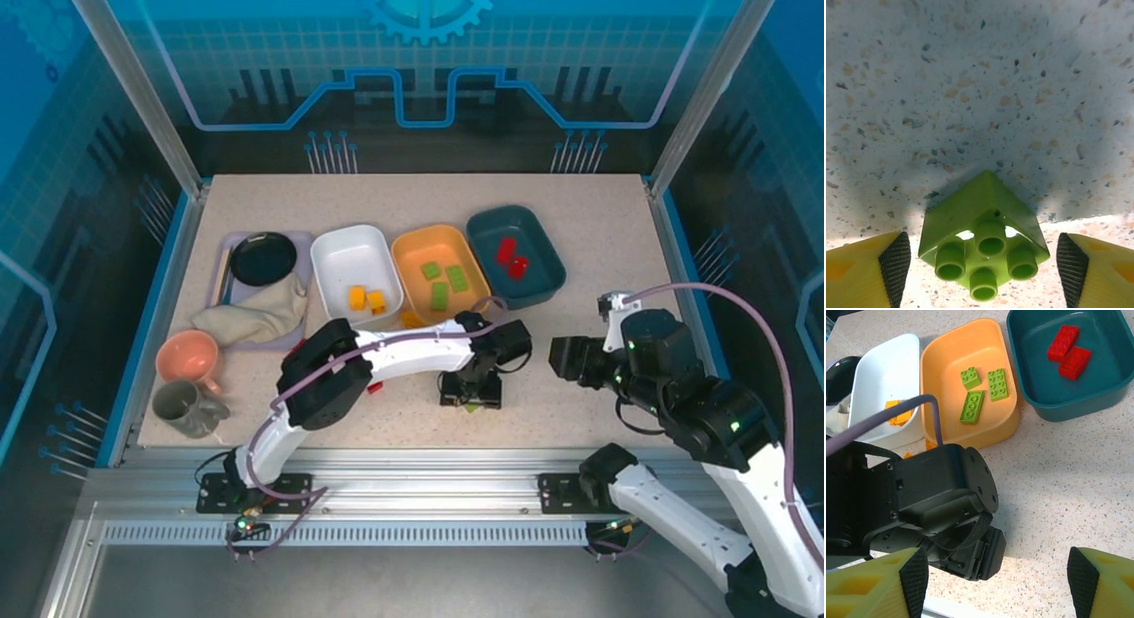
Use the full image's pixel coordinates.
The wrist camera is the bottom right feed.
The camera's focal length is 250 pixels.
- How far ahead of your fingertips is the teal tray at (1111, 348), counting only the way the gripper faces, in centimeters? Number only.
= 38.2
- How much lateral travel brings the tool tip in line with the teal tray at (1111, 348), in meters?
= right: 0.189
